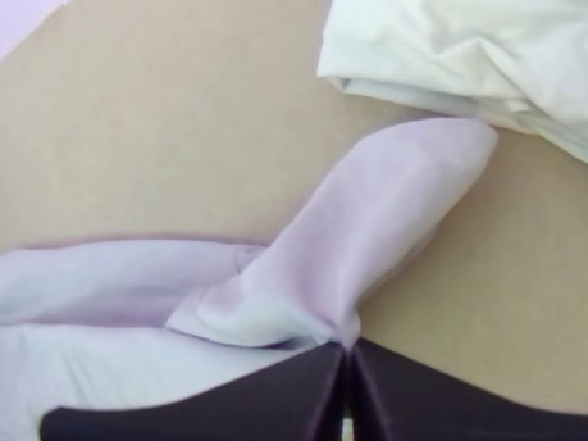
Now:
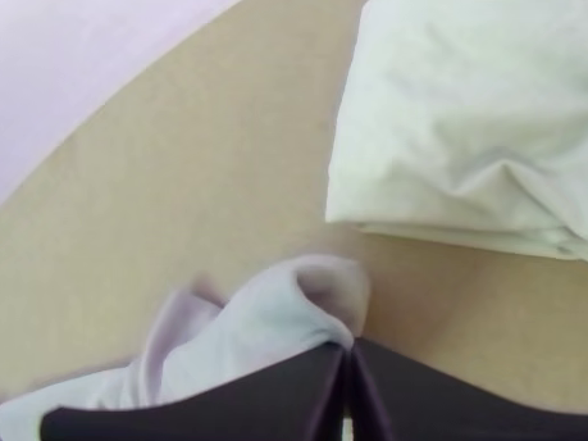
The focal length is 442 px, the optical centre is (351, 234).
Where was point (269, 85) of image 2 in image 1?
out of view
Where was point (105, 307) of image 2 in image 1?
[85, 166]
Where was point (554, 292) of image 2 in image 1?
[511, 161]
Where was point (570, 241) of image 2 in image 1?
[530, 113]
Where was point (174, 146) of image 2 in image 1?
[169, 16]
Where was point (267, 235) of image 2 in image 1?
[254, 93]
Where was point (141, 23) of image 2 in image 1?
out of view
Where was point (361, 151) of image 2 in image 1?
[356, 18]
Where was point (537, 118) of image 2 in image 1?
[509, 10]
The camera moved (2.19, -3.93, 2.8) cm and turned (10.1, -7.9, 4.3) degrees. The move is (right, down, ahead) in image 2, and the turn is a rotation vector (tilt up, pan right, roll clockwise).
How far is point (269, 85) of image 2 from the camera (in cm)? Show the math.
Same point in image 1: out of view, so can't triangulate
Depth by eye ≈ 28.5 cm
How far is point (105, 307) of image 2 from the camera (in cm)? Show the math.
Same point in image 1: (85, 166)
Lens distortion: too large to triangulate
Depth by eye ≈ 29.9 cm
